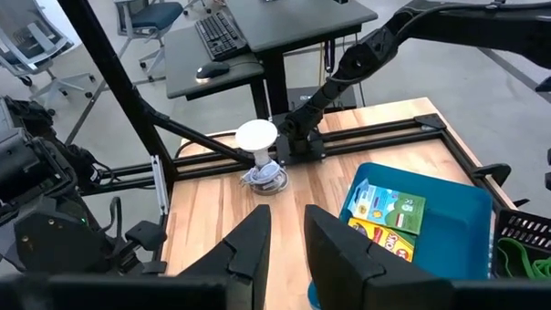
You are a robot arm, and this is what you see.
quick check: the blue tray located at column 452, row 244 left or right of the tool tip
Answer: Right
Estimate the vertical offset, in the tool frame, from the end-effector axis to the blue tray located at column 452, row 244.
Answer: 8.3 inches down
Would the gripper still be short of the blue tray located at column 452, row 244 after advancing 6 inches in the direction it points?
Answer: Yes
